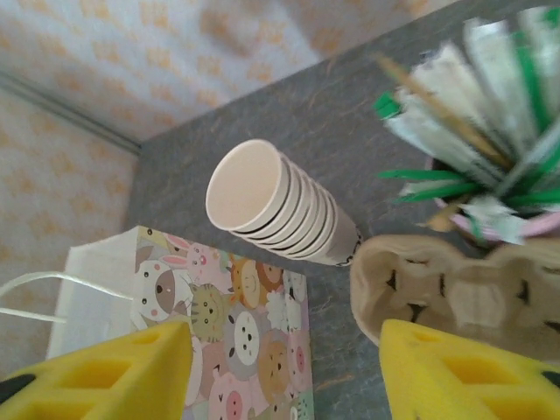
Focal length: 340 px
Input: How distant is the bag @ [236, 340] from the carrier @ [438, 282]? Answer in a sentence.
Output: As the crow flies, the carrier @ [438, 282] to the bag @ [236, 340] is 20.2 cm.
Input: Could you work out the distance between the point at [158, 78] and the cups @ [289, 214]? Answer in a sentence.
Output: The segment joining the point at [158, 78] and the cups @ [289, 214] has a length of 53.0 cm.
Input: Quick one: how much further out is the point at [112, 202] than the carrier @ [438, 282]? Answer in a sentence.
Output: The point at [112, 202] is more remote from the camera than the carrier @ [438, 282] by 51.2 cm.
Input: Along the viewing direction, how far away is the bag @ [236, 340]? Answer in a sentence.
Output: The picture puts the bag @ [236, 340] at a depth of 33.1 cm.
